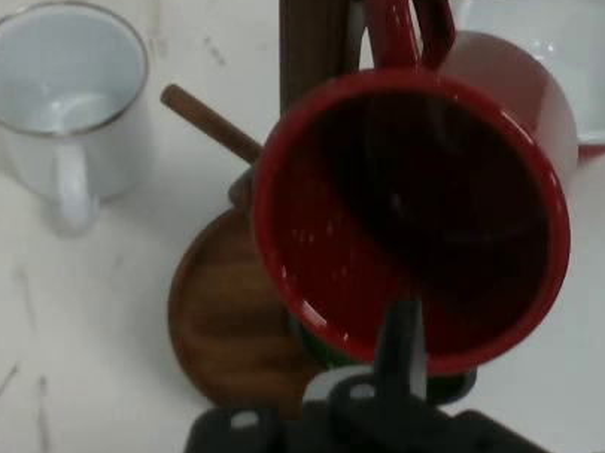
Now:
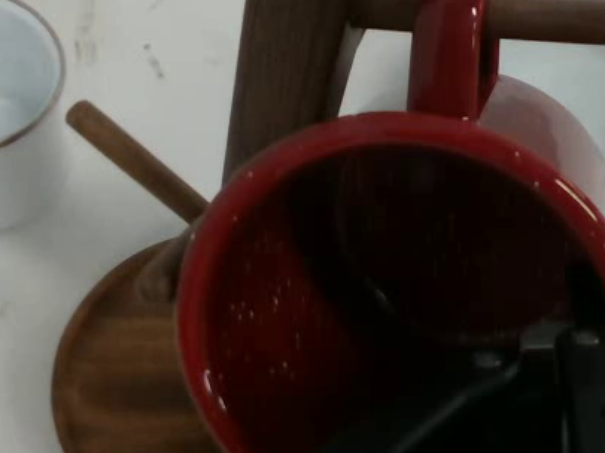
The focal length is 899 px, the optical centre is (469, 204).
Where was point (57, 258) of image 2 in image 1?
[156, 218]
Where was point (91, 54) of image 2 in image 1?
[162, 51]
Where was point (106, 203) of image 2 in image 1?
[189, 171]
